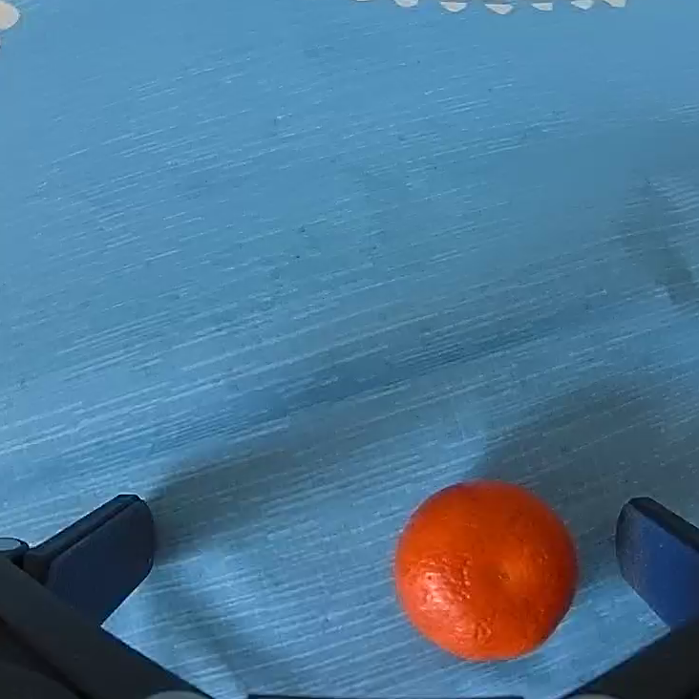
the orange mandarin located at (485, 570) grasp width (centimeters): 3.5
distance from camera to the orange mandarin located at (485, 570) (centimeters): 12.4
